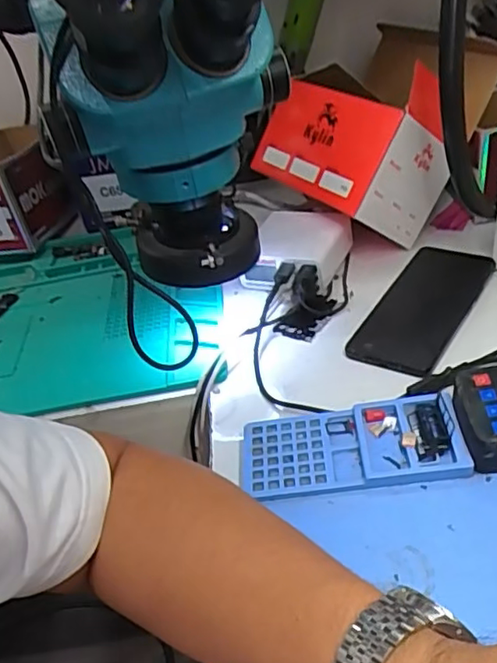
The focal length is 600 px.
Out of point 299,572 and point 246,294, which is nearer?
point 299,572

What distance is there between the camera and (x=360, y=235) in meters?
0.604

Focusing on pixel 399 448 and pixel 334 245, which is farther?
pixel 334 245

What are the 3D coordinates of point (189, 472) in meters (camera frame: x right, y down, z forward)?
(-0.033, 0.081, 0.336)

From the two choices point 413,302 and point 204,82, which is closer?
point 204,82

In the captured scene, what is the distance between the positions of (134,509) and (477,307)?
0.342 m

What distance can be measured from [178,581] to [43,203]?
0.595 meters

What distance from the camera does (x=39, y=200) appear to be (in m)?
0.742

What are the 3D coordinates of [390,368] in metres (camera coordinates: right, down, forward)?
(0.113, 0.030, 0.467)

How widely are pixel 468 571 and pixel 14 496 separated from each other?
253mm

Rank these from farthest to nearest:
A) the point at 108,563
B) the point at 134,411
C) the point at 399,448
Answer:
1. the point at 134,411
2. the point at 399,448
3. the point at 108,563

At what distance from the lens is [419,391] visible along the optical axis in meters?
0.426

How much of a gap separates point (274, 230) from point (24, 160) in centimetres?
32.5

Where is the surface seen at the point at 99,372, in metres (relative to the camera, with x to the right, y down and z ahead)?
(-0.128, 0.039, 0.536)

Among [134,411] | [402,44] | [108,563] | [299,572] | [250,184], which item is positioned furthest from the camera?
[250,184]

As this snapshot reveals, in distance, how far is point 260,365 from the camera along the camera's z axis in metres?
0.521

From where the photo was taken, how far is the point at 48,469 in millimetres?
306

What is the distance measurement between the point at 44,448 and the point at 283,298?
29.7cm

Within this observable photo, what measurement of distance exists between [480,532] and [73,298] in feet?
1.535

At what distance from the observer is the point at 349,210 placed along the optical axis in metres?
0.560

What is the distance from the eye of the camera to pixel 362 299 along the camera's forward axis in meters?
0.540

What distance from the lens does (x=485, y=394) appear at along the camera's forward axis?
38.2 centimetres

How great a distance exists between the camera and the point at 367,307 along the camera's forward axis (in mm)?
520
